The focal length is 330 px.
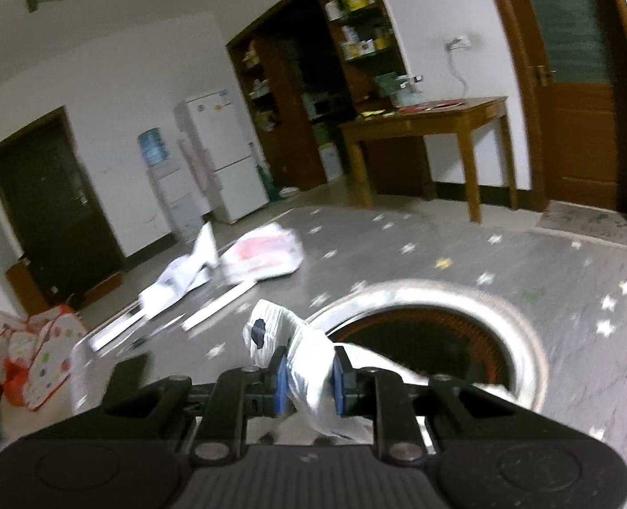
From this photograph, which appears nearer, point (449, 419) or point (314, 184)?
point (449, 419)

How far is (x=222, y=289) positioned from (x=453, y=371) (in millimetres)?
436

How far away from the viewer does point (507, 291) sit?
359 mm

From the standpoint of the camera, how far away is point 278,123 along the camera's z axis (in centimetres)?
369.3

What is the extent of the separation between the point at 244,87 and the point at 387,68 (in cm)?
200.6

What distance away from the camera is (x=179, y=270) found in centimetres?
60.5

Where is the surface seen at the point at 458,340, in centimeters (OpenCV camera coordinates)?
(15.8, 9.1, 32.3)

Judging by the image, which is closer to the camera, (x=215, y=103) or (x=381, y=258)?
(x=381, y=258)

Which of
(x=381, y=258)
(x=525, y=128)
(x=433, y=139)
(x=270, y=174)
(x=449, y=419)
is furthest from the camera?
(x=270, y=174)

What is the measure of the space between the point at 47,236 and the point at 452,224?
3.812 metres

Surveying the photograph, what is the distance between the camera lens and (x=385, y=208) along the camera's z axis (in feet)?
8.432

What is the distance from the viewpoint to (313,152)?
3.733 meters

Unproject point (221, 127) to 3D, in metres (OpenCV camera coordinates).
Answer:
(-0.955, -1.347, 3.193)

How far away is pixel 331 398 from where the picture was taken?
0.410 ft

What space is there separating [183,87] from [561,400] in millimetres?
4084

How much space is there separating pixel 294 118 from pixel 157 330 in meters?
3.416

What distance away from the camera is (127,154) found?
3083 millimetres

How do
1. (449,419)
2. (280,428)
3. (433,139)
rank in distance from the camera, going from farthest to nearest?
(433,139) → (280,428) → (449,419)

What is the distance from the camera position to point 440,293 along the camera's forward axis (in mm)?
402

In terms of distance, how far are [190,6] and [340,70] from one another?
2.111 m

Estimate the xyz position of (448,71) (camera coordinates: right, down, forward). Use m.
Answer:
(0.914, -1.262, 1.856)

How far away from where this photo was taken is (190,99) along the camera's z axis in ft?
9.574
